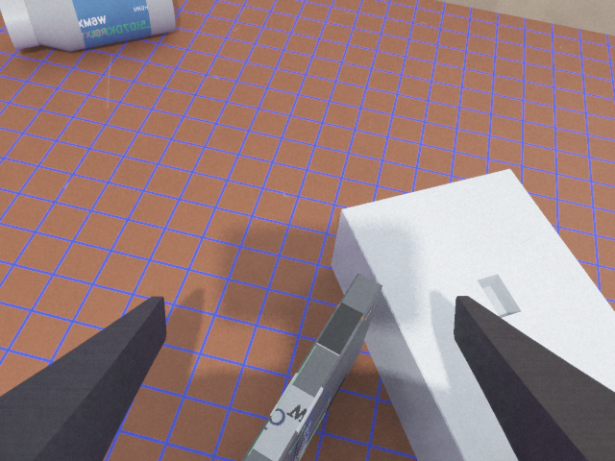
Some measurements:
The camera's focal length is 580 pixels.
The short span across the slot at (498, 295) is 0.4 inches.
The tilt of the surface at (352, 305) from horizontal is 0 deg.
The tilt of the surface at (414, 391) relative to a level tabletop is 90 deg.
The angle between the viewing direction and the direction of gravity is 36 deg.
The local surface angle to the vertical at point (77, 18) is 21 deg.
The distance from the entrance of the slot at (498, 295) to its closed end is 0.4 inches.
